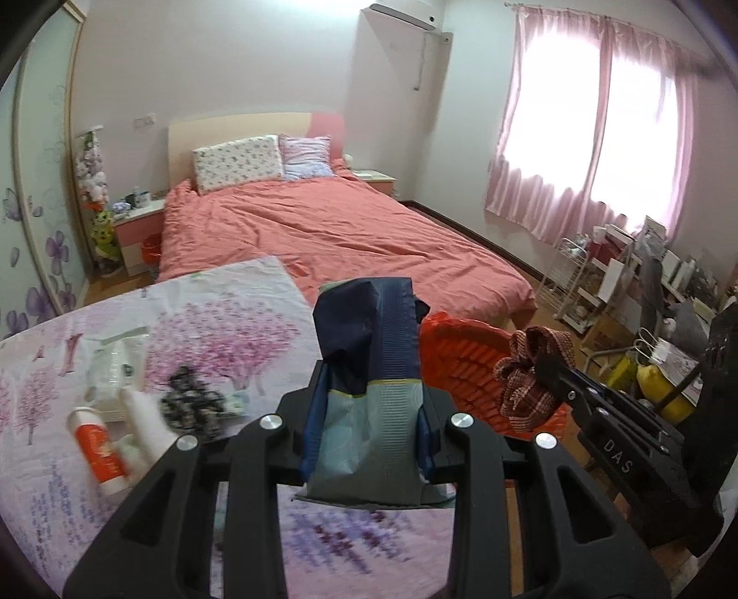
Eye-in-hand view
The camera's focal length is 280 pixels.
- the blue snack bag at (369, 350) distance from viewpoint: 10.0 centimeters
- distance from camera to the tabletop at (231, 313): 39.4 centimeters
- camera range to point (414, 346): 9.8 centimeters
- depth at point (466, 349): 47.6 centimeters
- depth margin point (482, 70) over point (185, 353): 161.7 centimeters
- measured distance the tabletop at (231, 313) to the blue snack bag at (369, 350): 36.0 centimeters
